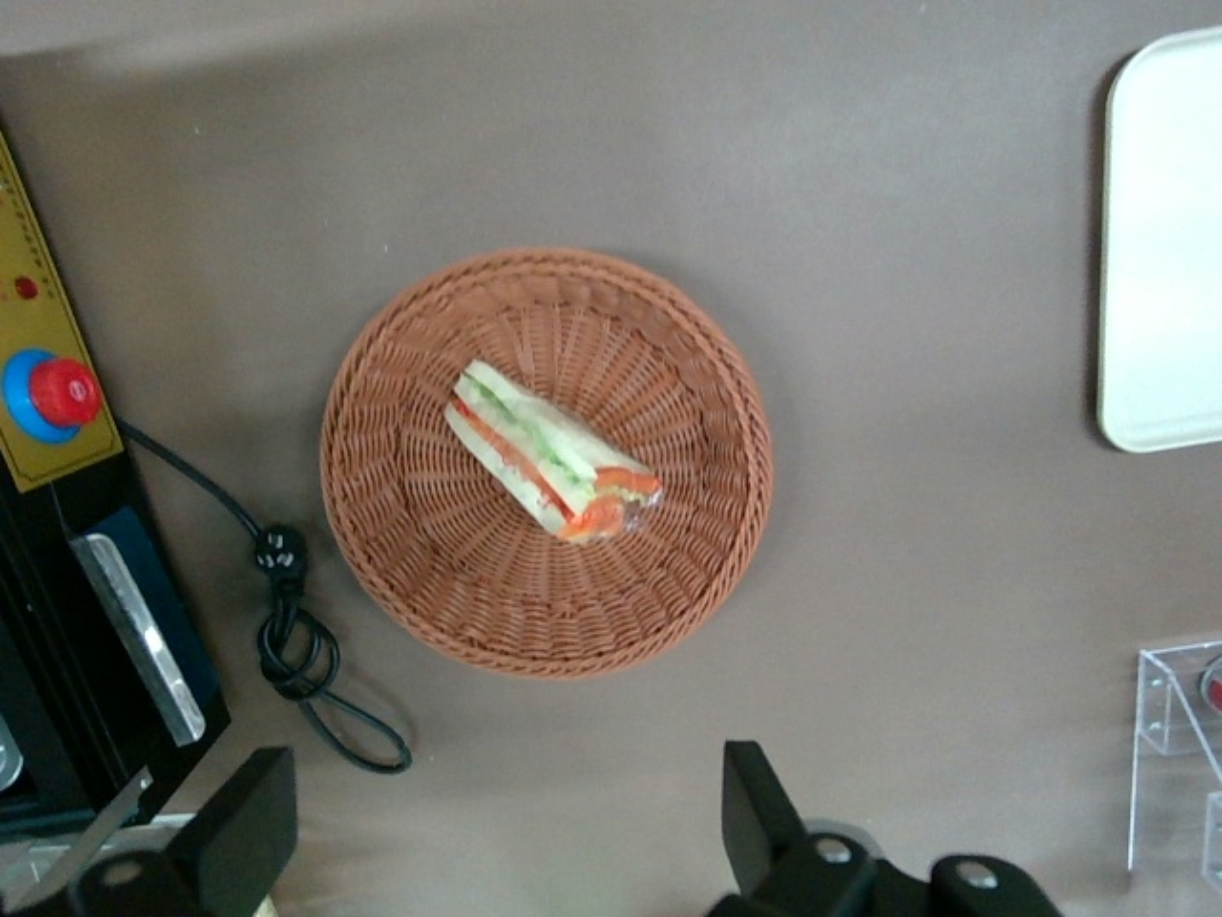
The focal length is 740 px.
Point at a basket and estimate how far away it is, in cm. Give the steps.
Pixel: (419, 554)
Edges: (319, 464), (772, 464)
Size in pixels = 772 - 319 = 453 px
True size ~ 29.5 cm
Depth = focal length * true size / size in pixels = 740 * 29.5 / 453 = 48.2 cm
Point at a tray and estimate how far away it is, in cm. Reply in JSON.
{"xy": [1167, 251], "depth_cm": 49.7}
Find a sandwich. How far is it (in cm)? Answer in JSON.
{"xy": [548, 453], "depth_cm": 43.4}
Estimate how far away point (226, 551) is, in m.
0.551
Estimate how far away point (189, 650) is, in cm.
53.5
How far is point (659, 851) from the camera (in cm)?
63.0
